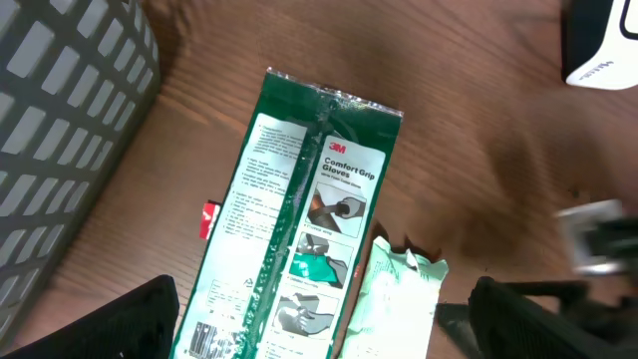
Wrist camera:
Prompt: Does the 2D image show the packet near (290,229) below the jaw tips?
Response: no

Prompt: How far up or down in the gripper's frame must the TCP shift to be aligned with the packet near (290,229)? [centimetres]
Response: down 9.7 centimetres

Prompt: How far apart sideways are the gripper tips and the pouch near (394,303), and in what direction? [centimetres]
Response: right 6.7 centimetres

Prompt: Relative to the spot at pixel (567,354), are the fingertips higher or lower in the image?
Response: higher

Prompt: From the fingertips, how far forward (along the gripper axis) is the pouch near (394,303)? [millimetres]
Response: 145 millimetres

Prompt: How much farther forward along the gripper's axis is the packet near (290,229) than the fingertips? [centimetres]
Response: 17.3 centimetres

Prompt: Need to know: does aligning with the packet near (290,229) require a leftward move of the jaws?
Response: yes

